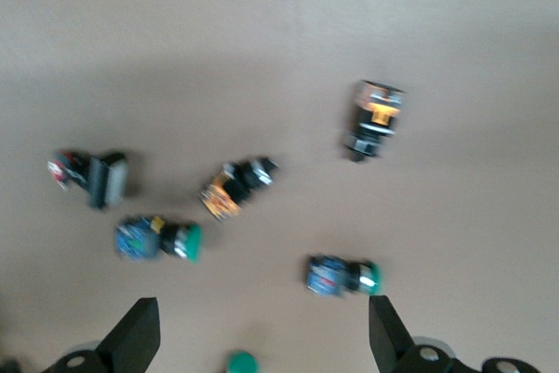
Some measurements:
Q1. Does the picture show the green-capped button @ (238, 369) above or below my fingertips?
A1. below

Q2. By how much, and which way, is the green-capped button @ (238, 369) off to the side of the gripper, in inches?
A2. 1.8 inches to the left

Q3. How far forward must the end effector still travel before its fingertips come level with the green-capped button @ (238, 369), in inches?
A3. about 9.2 inches

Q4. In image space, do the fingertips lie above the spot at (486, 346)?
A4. yes

